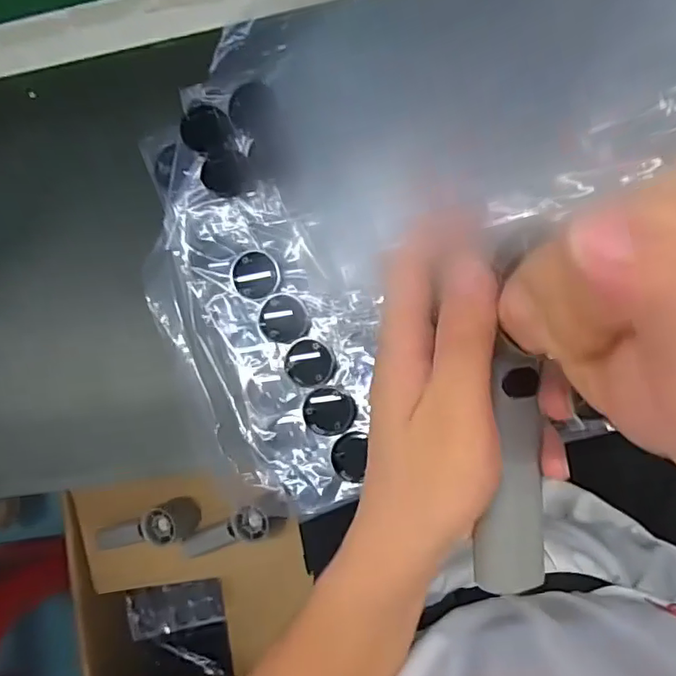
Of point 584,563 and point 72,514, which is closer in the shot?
point 584,563

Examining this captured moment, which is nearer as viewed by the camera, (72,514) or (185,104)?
(185,104)

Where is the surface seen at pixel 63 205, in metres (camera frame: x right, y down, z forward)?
(-0.202, -0.097, 0.412)

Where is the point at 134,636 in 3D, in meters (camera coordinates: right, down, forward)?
(-0.332, 0.490, 0.878)

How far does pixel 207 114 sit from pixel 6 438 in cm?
27.7

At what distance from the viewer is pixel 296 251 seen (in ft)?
1.10

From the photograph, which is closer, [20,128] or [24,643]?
[20,128]

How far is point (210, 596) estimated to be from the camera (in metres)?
0.90

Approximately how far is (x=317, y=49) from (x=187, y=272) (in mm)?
167

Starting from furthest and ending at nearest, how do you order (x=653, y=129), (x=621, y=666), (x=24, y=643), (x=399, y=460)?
(x=24, y=643)
(x=653, y=129)
(x=621, y=666)
(x=399, y=460)

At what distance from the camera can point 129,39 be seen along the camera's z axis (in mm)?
409

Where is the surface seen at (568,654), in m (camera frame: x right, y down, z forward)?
(0.120, 0.164, 0.271)

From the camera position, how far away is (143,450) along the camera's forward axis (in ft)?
1.41

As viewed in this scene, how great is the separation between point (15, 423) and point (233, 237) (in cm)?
22.8

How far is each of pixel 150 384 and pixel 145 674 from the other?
697 millimetres

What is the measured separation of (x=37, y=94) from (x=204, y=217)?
0.613 ft

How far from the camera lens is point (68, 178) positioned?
0.41 m

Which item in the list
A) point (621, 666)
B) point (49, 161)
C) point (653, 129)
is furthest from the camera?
point (49, 161)

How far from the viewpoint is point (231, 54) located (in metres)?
0.36

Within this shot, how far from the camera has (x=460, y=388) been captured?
20.3cm

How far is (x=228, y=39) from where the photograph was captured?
373mm

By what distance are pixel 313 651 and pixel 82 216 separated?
0.34 metres

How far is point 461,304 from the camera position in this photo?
0.673ft
